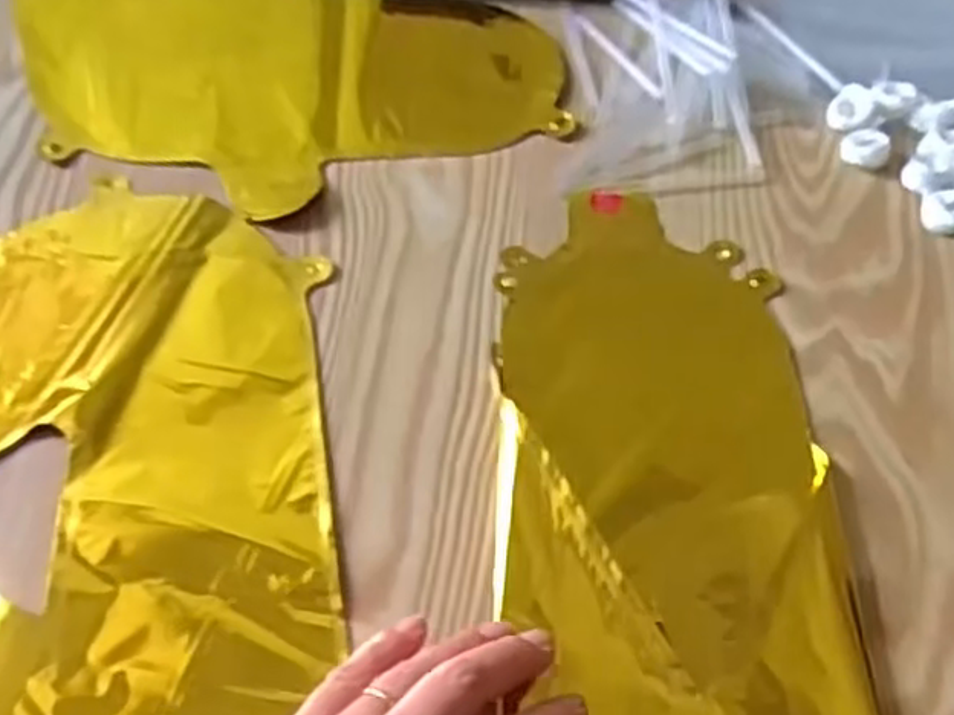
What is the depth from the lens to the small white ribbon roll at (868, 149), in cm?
47.9
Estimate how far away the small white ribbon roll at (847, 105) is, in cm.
49.0
